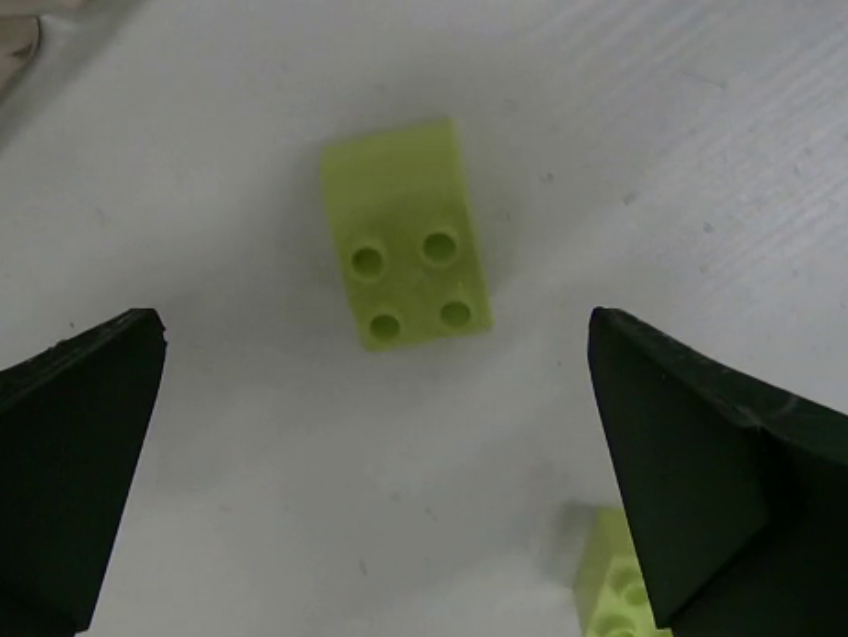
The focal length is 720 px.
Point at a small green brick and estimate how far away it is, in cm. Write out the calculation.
Position in the image: (395, 184)
Endpoints: (384, 132), (424, 340)
Size in pixels = √((424 − 384)² + (340 − 132)²) = 212 px
Real size ≈ 4.9 cm
Depth = focal length × real size / size in pixels = 720 × 4.9 / 212 = 16.6 cm
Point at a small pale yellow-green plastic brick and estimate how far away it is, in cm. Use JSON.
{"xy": [615, 612], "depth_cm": 18.9}
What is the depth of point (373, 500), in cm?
20.4
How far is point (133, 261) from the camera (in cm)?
18.4
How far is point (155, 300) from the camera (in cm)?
18.7
